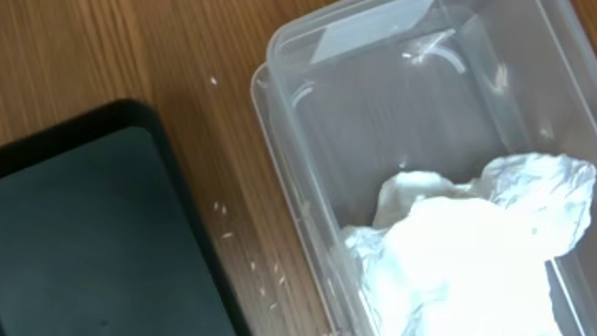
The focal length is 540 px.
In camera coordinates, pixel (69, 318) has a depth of 36.4 cm.
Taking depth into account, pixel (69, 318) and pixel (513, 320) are 29.9 cm apart.
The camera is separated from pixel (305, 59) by 37.2 cm.
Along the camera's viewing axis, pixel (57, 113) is 38.3 cm out.
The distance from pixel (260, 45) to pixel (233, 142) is 7.9 cm.
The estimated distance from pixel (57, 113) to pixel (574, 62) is 34.9 cm.
